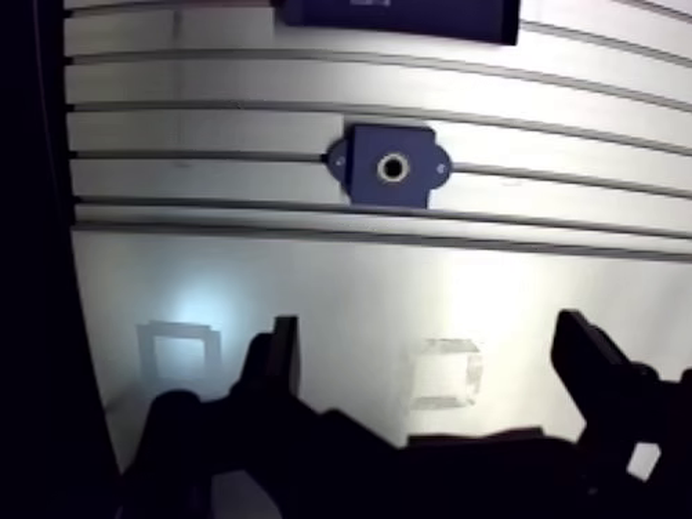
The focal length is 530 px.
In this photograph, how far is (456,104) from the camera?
0.487 metres

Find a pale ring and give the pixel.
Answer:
(392, 167)

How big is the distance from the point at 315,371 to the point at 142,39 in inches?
15.79

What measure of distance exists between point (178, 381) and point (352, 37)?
0.422m

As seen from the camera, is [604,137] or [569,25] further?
[604,137]

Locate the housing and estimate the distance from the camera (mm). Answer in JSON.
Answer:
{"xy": [361, 149], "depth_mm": 480}

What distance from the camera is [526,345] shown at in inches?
22.80

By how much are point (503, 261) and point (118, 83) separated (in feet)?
1.422

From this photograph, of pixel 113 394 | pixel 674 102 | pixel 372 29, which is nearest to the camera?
pixel 372 29

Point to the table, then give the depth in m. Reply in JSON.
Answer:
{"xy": [304, 283], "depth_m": 0.545}

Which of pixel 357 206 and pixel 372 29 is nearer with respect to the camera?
pixel 372 29

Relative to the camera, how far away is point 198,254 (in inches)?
20.80

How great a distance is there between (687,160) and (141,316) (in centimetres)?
64.2

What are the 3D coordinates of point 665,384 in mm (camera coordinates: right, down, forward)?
(89, 34, 125)

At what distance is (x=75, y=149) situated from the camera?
0.494m

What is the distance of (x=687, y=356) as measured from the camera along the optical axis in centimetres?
59.5

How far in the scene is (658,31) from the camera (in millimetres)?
451

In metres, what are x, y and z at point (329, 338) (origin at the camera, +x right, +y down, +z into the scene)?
(-0.018, 0.086, 0.570)

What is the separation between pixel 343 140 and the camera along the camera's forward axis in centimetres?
49.6

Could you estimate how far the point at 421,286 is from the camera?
0.549 metres
